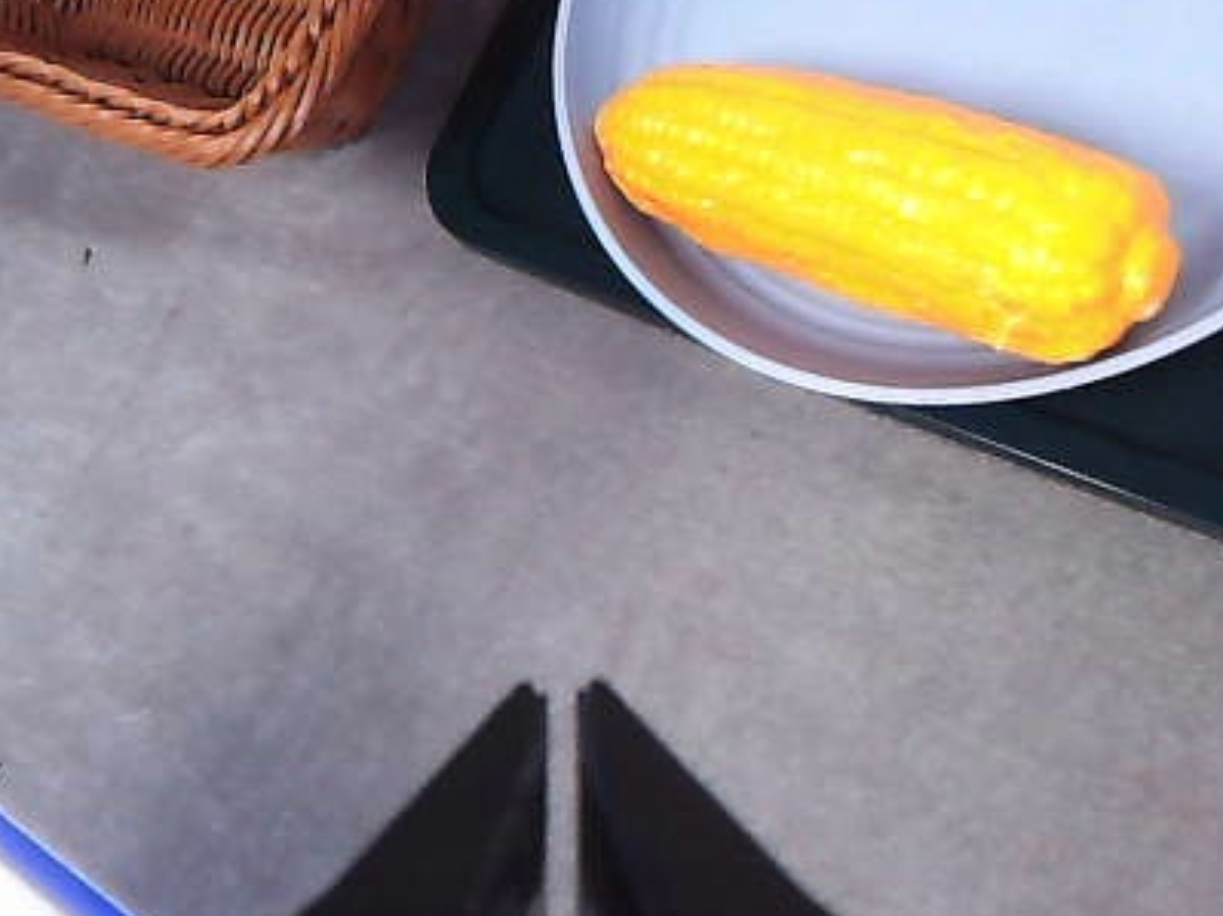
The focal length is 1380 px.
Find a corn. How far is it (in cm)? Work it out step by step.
Location: (887, 206)
Opposite edges: (604, 102), (1168, 290)
Size in pixels = √((1168 − 604)² + (290 − 102)²) = 595 px
Physical size ≈ 13.0 cm
Distance from the camera = focal length × physical size ÷ size in pixels = 1380 × 13.0 ÷ 595 = 30.2 cm
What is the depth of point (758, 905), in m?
0.082
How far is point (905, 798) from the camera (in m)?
0.285
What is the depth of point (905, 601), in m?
0.296
